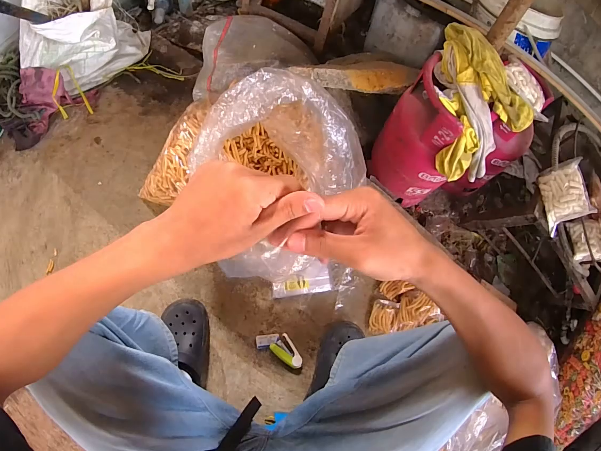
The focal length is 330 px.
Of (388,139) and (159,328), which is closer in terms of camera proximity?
(159,328)

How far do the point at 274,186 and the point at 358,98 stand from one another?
729mm

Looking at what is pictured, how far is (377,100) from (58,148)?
0.989 m

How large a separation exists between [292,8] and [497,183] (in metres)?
1.172

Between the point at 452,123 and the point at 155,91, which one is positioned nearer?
the point at 452,123

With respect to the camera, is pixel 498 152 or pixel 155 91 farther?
pixel 155 91

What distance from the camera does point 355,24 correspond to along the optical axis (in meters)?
1.167

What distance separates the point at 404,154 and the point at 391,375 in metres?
0.505

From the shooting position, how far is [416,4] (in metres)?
0.858

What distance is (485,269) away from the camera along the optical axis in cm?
96.7

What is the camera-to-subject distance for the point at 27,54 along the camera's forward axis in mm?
621

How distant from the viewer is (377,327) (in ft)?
2.567

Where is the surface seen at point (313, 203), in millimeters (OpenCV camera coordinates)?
(10, -17, 253)

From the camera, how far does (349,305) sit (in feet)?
2.640

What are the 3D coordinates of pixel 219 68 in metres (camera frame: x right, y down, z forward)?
(-0.207, -0.431, 0.802)

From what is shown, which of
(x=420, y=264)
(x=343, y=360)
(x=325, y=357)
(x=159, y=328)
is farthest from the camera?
(x=325, y=357)

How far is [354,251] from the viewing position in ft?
0.828

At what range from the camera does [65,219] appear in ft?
2.346

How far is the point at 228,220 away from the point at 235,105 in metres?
0.384

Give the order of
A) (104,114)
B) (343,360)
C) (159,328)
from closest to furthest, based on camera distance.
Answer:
(159,328) → (343,360) → (104,114)

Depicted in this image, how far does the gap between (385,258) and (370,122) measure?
0.750 m

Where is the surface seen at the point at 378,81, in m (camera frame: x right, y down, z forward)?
(0.202, -0.336, 0.716)

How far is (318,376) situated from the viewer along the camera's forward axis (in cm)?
69.3
